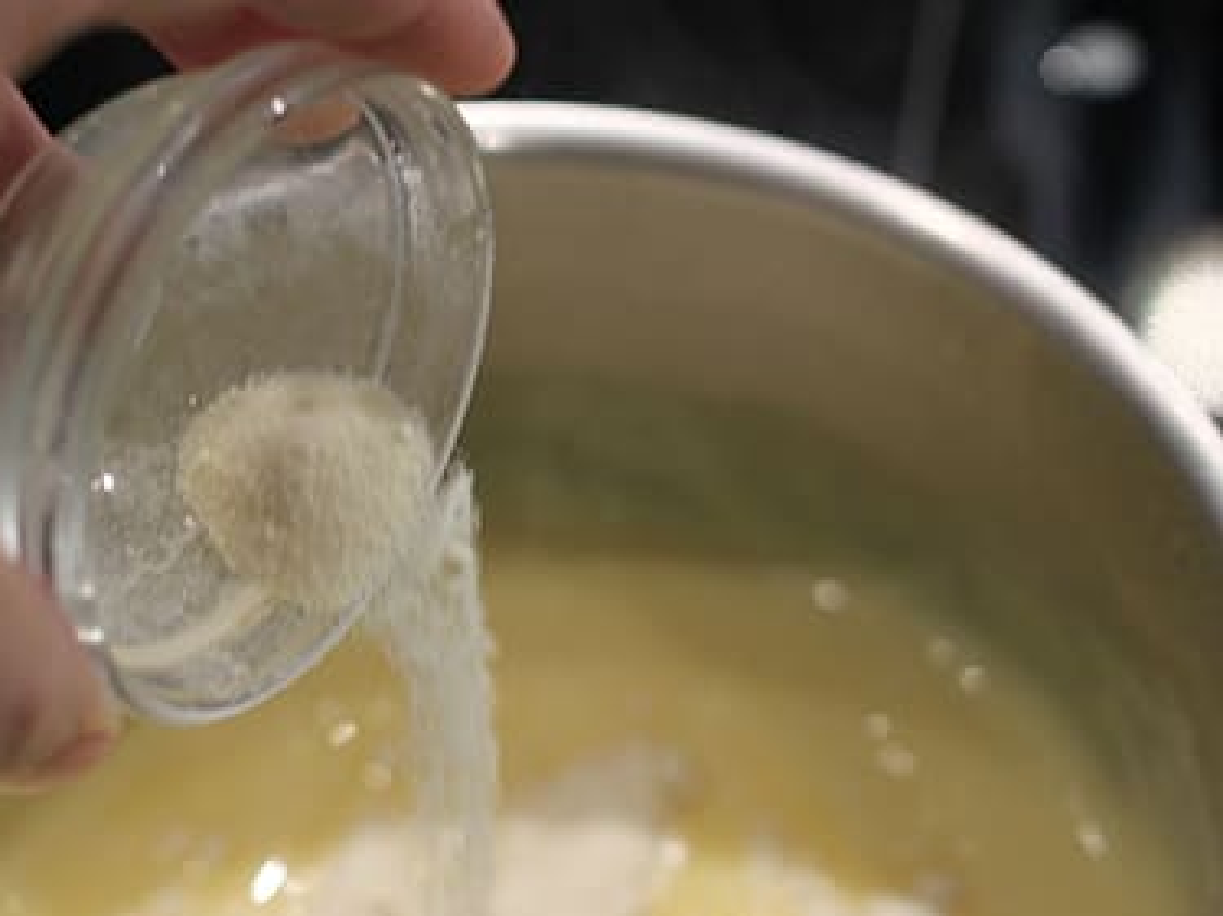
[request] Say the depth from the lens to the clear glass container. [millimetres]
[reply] 308 millimeters.
